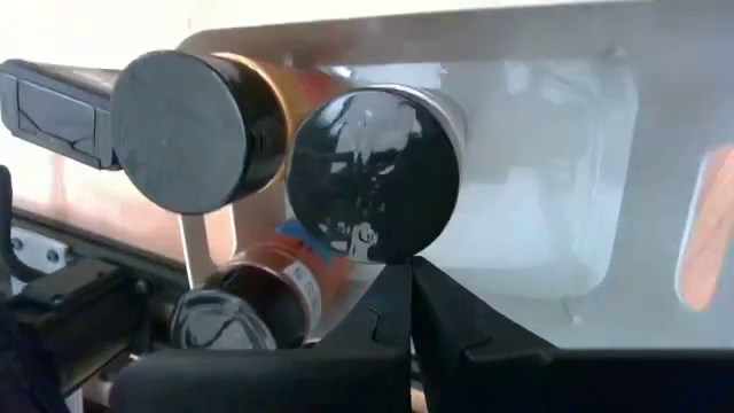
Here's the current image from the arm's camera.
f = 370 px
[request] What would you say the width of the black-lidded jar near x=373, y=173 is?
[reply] about 4.4 centimetres
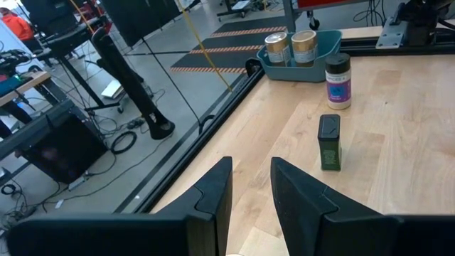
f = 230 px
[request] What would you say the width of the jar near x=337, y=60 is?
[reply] about 4.5 centimetres
